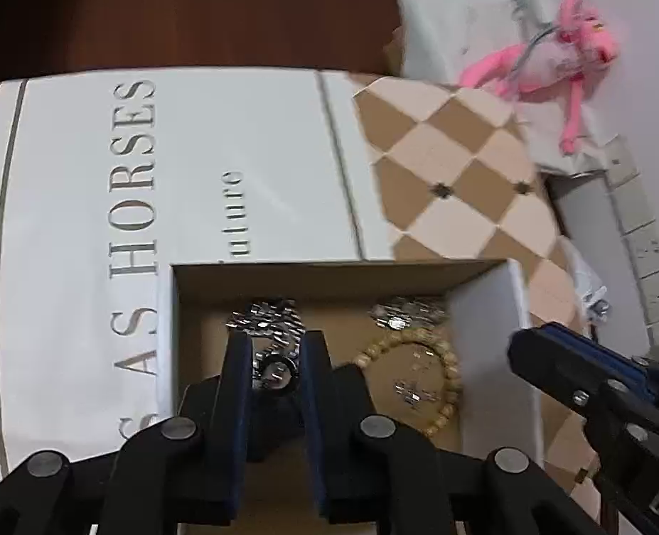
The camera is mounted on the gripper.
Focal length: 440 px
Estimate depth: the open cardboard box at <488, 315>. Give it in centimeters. In camera coordinates, the open cardboard box at <488, 315> has a depth of 23.9 cm.
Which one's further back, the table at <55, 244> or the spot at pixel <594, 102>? Out of the table at <55, 244> and the spot at pixel <594, 102>, the one further from the camera is the spot at pixel <594, 102>.
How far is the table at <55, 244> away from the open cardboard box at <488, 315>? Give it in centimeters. Straight-line distance, the table at <55, 244> to the open cardboard box at <488, 315>: 25.6 cm.
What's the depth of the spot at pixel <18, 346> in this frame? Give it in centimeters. The depth of the spot at pixel <18, 346> is 19.7 cm.
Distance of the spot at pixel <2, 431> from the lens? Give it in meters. The z-distance from the camera to the spot at pixel <2, 431> is 0.180 m.
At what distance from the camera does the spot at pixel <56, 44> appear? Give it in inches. Measured from the camera, the spot at pixel <56, 44> is 28.7 in away.
